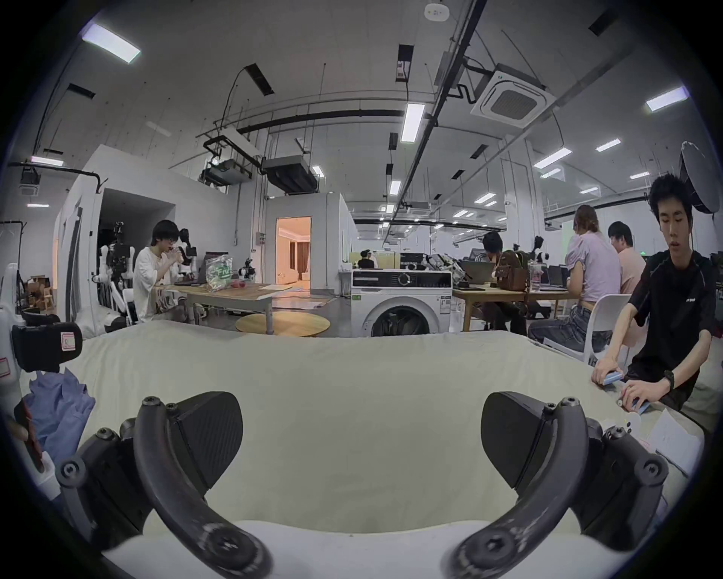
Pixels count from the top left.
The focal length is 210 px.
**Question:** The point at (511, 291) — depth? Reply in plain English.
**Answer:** The camera is 1.13 meters from the point at (511, 291).

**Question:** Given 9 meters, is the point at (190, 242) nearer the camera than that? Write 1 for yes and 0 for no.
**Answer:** 1

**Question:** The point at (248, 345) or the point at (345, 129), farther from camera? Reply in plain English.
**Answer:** The point at (345, 129) is further.

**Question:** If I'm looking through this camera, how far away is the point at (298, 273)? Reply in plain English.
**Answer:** I'd estimate 6.62 meters.

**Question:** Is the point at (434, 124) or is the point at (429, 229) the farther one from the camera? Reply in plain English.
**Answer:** My answer is the point at (429, 229).

